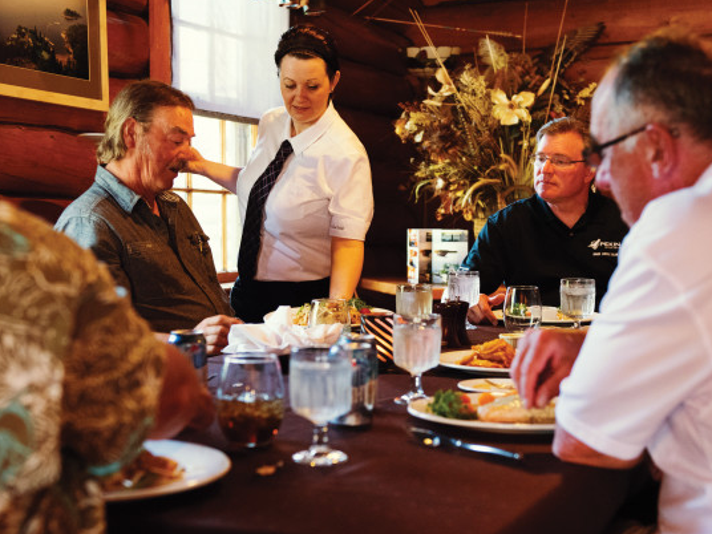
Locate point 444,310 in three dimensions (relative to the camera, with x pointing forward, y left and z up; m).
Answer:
(2.34, -0.24, -0.12)

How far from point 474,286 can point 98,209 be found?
1231 millimetres

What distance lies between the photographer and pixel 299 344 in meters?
2.13

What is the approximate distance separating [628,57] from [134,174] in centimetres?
179

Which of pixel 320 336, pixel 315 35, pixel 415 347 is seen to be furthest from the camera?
pixel 315 35

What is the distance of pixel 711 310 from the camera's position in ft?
3.92

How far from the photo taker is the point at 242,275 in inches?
143

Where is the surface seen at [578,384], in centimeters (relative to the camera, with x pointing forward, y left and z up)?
(128, -33, -17)

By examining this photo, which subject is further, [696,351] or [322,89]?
[322,89]

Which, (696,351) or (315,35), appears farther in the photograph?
(315,35)

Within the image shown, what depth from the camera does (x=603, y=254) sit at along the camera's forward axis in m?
3.51

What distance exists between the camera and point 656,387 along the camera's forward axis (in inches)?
48.2

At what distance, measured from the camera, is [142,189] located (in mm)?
2801

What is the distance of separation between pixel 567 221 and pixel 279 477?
2.57 meters

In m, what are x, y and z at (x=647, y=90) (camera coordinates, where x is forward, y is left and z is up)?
(1.38, -0.46, 0.28)

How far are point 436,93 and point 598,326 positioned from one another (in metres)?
3.45

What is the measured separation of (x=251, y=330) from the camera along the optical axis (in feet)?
7.22

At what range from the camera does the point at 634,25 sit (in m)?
5.23

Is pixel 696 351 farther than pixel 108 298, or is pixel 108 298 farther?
pixel 696 351

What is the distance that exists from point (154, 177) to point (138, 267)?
31 centimetres

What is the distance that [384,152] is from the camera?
5.74 metres

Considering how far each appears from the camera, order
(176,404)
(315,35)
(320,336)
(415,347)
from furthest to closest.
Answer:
(315,35) > (320,336) > (415,347) > (176,404)

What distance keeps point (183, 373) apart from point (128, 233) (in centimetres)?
159
